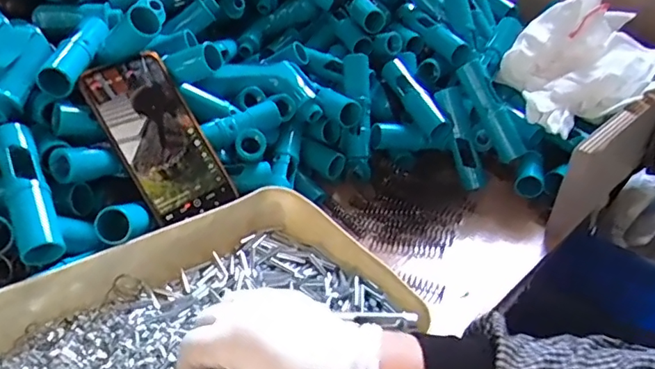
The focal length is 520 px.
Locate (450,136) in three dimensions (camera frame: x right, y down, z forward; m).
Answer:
(0.143, -0.055, 0.600)

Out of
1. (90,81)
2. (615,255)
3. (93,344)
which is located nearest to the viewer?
(93,344)

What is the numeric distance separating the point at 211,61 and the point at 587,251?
1.879ft

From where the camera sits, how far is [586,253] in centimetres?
73.1

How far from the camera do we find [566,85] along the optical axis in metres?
0.597

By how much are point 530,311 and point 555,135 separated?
15.23 inches

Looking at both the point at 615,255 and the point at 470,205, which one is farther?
the point at 615,255

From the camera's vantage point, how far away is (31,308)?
1.250 ft

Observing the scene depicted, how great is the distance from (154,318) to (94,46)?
25.9 centimetres

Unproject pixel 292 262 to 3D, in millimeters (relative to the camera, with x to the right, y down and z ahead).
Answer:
(-33, 73, 479)

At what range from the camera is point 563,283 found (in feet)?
2.601

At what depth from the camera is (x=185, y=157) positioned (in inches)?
18.50

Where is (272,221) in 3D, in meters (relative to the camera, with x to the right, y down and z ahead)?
(-0.056, 0.037, 0.521)

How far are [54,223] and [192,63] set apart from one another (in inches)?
7.29

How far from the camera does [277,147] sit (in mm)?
574

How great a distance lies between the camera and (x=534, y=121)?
59.4 cm

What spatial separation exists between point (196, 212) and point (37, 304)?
143 mm

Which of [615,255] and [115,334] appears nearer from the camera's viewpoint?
[115,334]

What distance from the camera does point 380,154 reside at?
623 millimetres

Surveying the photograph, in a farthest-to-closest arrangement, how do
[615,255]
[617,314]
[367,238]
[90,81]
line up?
[617,314], [615,255], [367,238], [90,81]

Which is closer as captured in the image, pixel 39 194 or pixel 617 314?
pixel 39 194

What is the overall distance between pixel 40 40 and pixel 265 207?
24.8 centimetres

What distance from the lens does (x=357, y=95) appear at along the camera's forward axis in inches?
23.69
